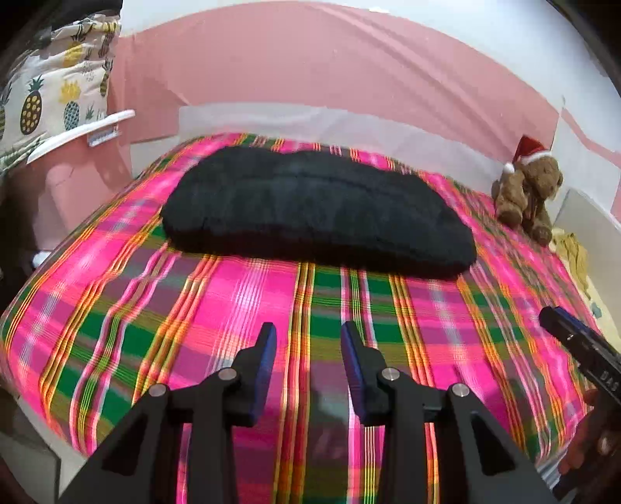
Question: checking depth order, the black padded garment @ x=314, y=211 or the spot at x=239, y=375 nearer the camera?
Answer: spot at x=239, y=375

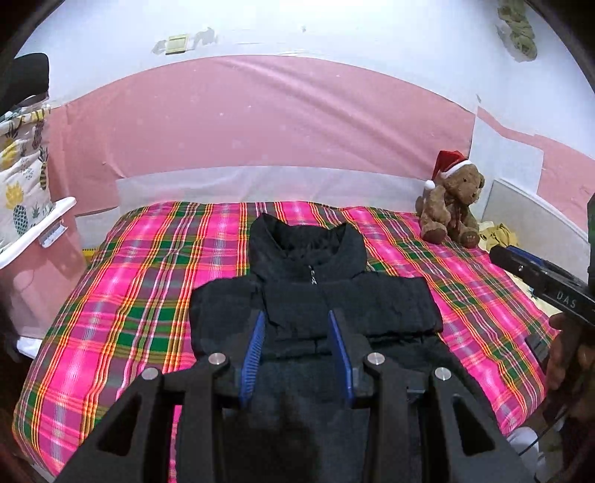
Question: checking depth order, the pink-green plaid cover @ x=149, y=290 or the black zip jacket @ x=316, y=308 nearer the camera?
Answer: black zip jacket

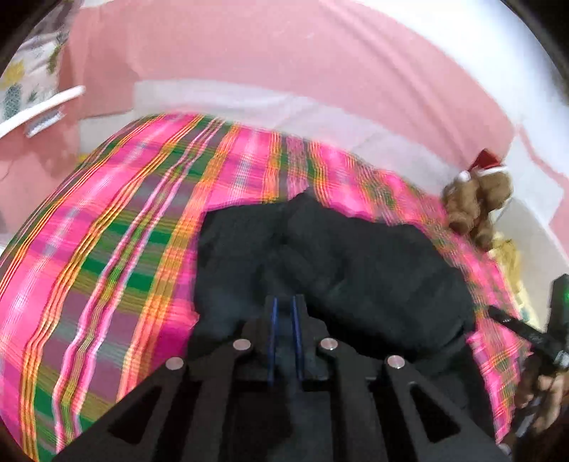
Question: checking depth order, the pink plaid bedspread @ x=107, y=231 or the spot at x=192, y=195 nearer the camera?
Answer: pink plaid bedspread @ x=107, y=231

